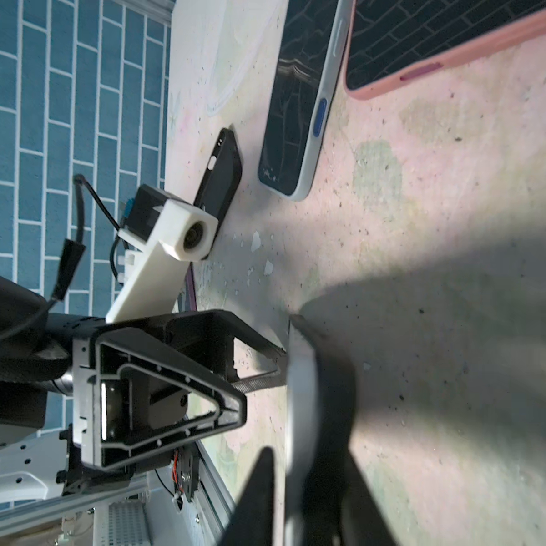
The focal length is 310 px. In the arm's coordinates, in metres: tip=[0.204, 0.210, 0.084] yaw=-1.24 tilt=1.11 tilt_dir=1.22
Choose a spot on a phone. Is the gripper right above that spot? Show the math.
Phone: pixel (315, 23)
Spot straight below the gripper: (437, 422)
Error right in the picture ≈ -0.055 m
Error up in the picture ≈ 0.219 m
Picture right, in the arm's axes = (cos(yaw), sin(yaw)) = (cos(-1.24), sin(-1.24)) = (0.325, -0.946)
Picture up, in the arm's axes = (-sin(yaw), cos(yaw)) = (0.946, 0.325)
Move = error right · picture right + error up · picture up = -0.055 · (0.325, -0.946) + 0.219 · (0.946, 0.325) = (0.189, 0.123) m
Target = tip + move = (0.204, 0.210) + (0.189, 0.123) = (0.393, 0.333) m
Length of the move = √(0.189² + 0.123²) = 0.225 m
Lined up (within 0.02 m)? 0.225 ≥ 0.02, so no
